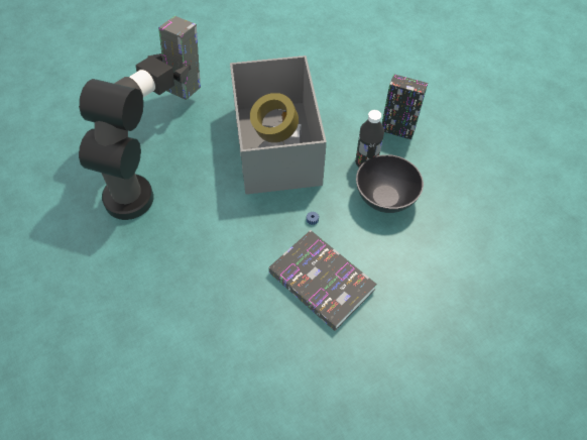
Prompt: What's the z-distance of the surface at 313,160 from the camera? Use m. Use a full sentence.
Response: From the viewpoint of this photo, the surface at 313,160 is 1.36 m away.

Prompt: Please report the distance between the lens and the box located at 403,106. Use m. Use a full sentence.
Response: Relative to the camera, the box located at 403,106 sits at a depth of 1.45 m.

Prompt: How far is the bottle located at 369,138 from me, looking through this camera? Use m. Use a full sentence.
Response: In this image, the depth of the bottle located at 369,138 is roughly 1.38 m.

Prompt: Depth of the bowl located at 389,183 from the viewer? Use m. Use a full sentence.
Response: The distance from the camera to the bowl located at 389,183 comes out to 1.45 m.

